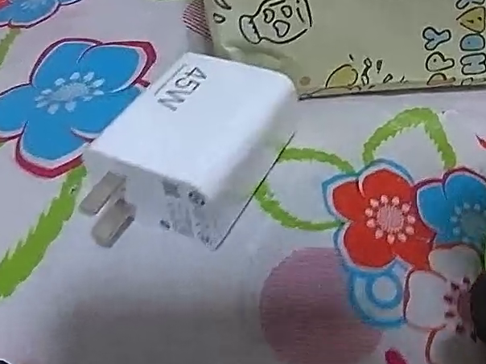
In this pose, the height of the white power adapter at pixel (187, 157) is 2.6cm.
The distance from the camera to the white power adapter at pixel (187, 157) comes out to 13.6cm.
